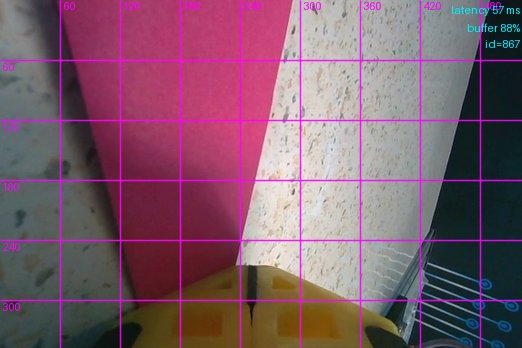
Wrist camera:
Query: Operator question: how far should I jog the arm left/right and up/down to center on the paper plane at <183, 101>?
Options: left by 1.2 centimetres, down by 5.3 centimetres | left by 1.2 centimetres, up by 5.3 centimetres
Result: left by 1.2 centimetres, up by 5.3 centimetres
